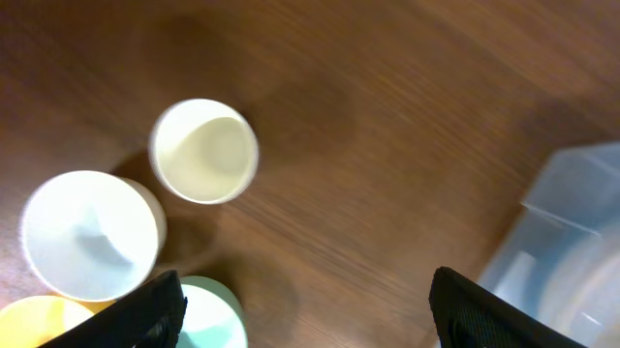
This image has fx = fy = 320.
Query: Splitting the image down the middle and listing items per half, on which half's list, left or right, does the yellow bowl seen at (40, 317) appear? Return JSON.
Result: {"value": "left"}
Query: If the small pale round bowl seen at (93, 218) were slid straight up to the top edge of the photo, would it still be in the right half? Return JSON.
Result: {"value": "no"}
